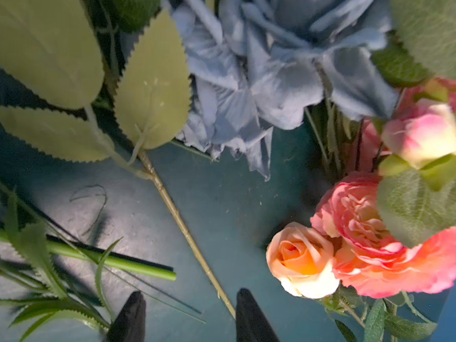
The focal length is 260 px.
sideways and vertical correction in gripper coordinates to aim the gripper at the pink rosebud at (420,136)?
right 90mm, then up 44mm
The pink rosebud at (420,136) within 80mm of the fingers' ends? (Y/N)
N
